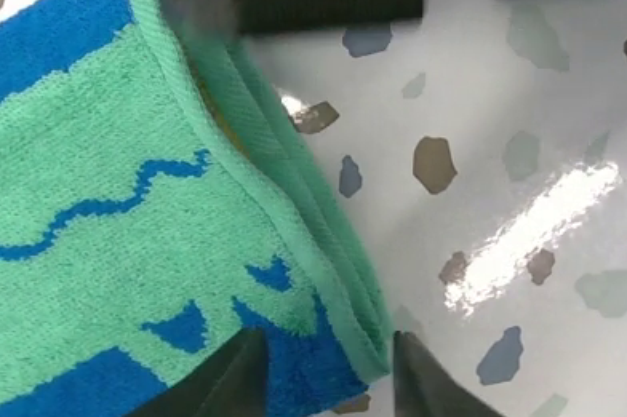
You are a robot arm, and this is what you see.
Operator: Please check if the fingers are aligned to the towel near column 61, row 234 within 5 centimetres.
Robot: No.
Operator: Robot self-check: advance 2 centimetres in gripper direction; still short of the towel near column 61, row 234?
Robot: Yes.
